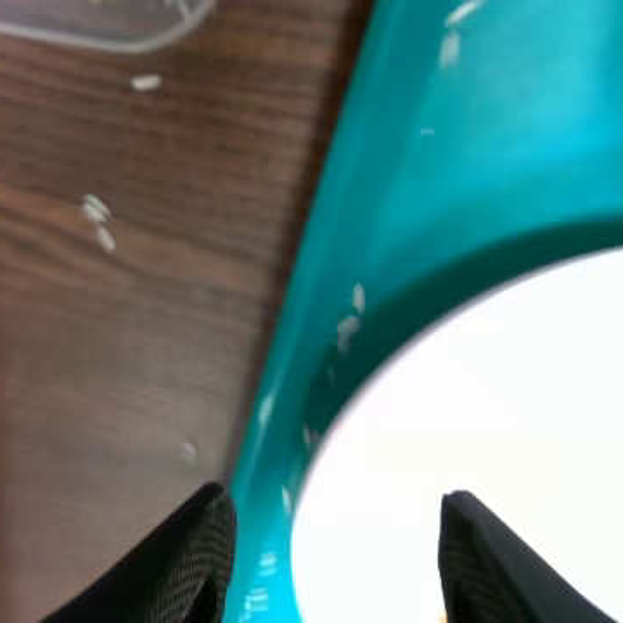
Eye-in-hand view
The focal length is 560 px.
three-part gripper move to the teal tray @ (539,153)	4.8 centimeters right, 4.8 centimeters up, 6.5 centimeters forward
